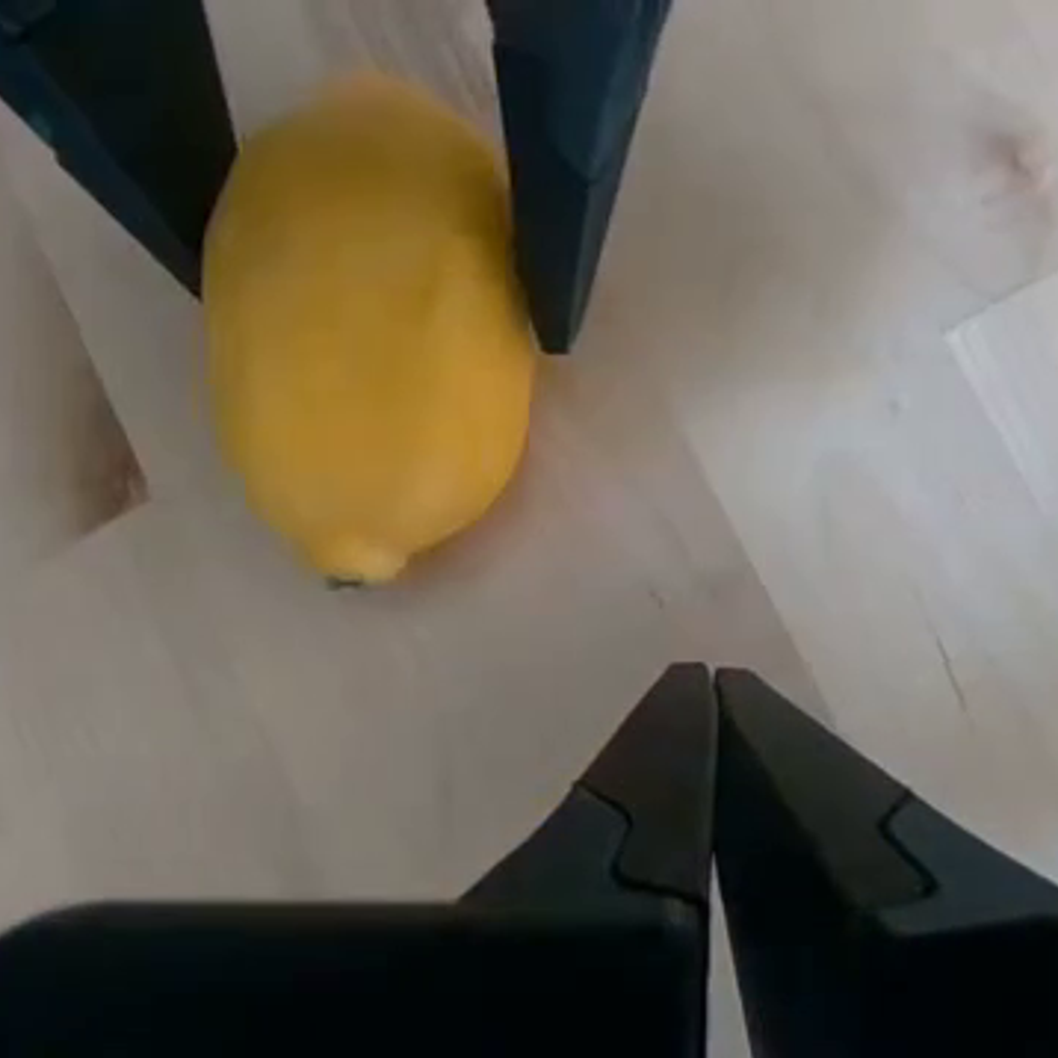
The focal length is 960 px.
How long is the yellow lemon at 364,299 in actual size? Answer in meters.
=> 0.072 meters
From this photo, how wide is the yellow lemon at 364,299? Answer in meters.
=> 0.046 meters
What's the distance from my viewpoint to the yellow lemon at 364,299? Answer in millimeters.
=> 133 millimeters
